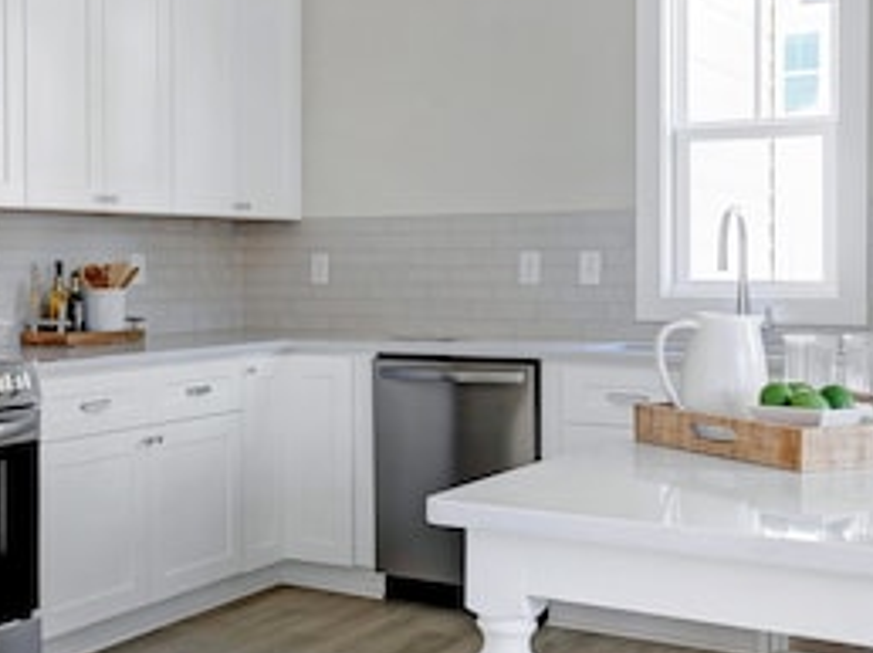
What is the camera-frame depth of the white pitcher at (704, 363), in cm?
207.6
